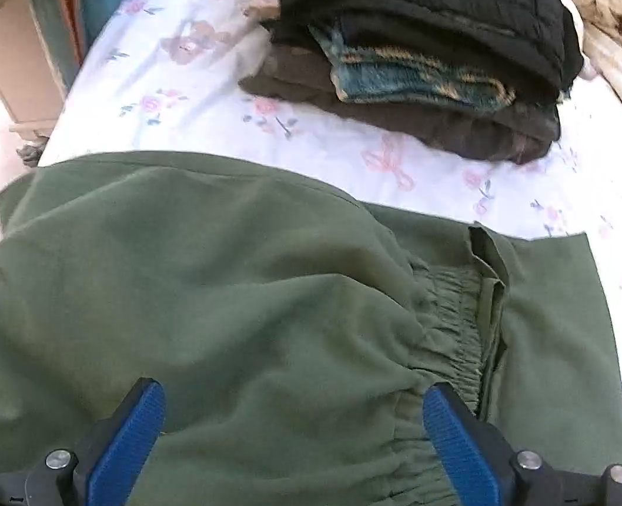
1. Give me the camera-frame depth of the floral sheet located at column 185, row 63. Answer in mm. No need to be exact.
273 millimetres
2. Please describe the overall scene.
A large piece of fabric with a gathered, elasticated section is spread across a bed covered with a floral sheet. A stack of folded dark clothes lies behind it. Two gripper fingers with blue pads are visible along the lower edge of the view.
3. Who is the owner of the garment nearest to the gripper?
The photo cannot show that.
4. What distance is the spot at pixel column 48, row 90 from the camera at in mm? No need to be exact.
514 millimetres
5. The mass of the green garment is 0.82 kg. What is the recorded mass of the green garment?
0.82 kg
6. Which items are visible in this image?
A green cloth garment, a stack of folded clothes, a floral sheet and two gripper fingers with blue pads are visible.
